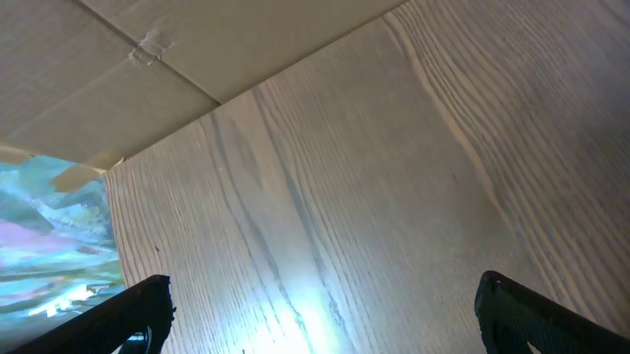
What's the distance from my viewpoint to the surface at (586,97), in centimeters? 31.8 centimeters
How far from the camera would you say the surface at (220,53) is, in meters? 0.356 meters
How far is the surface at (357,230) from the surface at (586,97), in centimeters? 26.7 centimeters
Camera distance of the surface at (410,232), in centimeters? 33.4 centimeters
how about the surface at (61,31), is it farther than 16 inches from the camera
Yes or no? no
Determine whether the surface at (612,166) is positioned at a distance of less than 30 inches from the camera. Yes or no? yes
